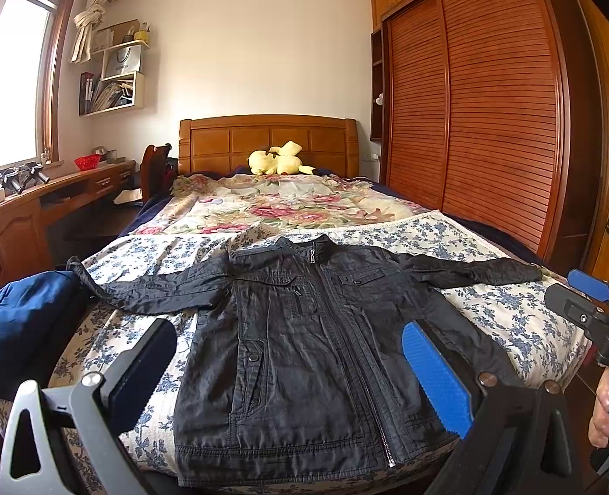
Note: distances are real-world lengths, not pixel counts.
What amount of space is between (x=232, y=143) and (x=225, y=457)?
79.80 inches

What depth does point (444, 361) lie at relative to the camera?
79mm

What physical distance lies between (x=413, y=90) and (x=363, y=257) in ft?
4.242

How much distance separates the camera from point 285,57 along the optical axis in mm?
1766

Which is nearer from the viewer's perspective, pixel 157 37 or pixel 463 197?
pixel 463 197

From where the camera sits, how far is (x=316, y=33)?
5.589 feet

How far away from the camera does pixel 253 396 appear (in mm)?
307

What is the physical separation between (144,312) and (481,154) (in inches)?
52.41

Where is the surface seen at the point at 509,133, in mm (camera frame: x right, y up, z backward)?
(825, 448, -769)

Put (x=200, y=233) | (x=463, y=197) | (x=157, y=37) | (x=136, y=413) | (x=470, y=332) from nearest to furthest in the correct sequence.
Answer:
1. (x=136, y=413)
2. (x=470, y=332)
3. (x=200, y=233)
4. (x=463, y=197)
5. (x=157, y=37)

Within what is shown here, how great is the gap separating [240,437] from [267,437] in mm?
31

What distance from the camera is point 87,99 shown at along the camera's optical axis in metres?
1.323

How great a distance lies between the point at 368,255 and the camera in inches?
29.66

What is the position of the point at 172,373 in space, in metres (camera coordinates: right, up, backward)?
(-0.193, -0.189, -0.334)

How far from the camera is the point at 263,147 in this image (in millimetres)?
1953

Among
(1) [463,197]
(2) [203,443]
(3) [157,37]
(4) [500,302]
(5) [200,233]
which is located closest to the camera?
(2) [203,443]

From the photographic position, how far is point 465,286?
0.615 metres

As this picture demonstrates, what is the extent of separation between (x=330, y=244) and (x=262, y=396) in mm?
537

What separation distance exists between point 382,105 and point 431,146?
703 mm

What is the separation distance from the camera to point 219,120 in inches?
72.73

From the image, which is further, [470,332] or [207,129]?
[207,129]

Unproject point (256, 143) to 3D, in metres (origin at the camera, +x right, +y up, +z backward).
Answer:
(-0.362, 0.801, -1.938)

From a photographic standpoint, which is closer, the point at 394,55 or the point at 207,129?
the point at 394,55
